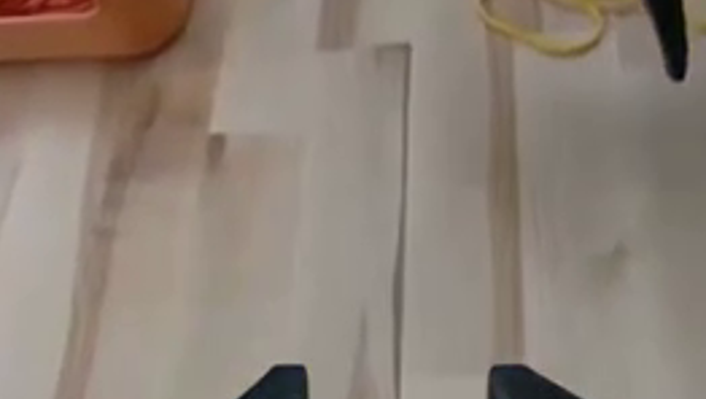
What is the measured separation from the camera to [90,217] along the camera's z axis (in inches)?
14.48

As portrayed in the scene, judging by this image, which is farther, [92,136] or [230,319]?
[92,136]

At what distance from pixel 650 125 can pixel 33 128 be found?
0.887 ft

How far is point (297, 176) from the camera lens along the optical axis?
0.362 meters

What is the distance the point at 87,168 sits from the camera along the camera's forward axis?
1.257 ft

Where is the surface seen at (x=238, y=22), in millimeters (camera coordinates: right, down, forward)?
(-55, -83, 417)

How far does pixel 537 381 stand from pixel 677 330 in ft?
0.719

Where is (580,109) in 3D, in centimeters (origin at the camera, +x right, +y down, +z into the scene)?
(9.1, -3.6, 35.7)

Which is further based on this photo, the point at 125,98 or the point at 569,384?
the point at 125,98

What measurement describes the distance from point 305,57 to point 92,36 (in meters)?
0.097

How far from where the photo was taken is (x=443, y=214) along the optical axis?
34.0 cm

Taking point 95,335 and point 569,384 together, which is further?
point 95,335

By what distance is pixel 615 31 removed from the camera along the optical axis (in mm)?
376

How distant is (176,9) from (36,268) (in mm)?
135

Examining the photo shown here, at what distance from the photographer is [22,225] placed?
37.2cm

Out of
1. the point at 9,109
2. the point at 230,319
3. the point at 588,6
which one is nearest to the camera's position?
the point at 230,319

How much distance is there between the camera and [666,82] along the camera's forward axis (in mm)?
358

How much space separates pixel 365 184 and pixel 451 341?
3.04 inches

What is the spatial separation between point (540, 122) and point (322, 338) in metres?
0.125

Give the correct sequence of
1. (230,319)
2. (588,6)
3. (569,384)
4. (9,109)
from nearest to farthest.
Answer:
(569,384) < (230,319) < (588,6) < (9,109)

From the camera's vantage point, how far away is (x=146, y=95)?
0.401 metres

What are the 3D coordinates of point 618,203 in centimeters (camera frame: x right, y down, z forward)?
(9.9, 0.2, 33.1)

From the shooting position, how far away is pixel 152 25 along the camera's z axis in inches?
15.68
